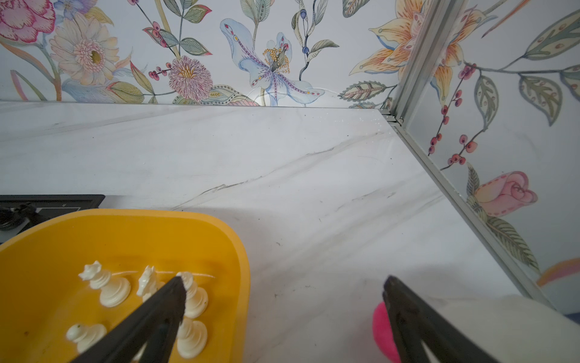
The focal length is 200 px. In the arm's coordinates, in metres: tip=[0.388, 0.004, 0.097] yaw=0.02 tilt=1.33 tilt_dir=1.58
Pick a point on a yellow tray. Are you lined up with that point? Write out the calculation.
Yellow tray: pixel (47, 239)
Going straight down, the gripper lands at: (276, 338)
Offset right in the picture: about -0.157 m
Offset up in the picture: about 0.039 m
Picture right, in the arm's axes = (cos(yaw), sin(yaw)) = (cos(0.02), sin(0.02)) = (1.000, 0.020)
Picture up, in the arm's axes = (-sin(yaw), cos(yaw)) = (-0.020, 1.000)
Move = offset right * picture right + offset up * picture up = -0.157 * (1.000, 0.020) + 0.039 * (-0.020, 1.000) = (-0.158, 0.036) m
New position = tip + move = (0.388, 0.004) + (-0.158, 0.036) = (0.230, 0.040) m
Distance to move = sqrt((-0.158)^2 + 0.036^2) = 0.162 m
Lined up (within 0.02 m)? 0.162 >= 0.02, so no
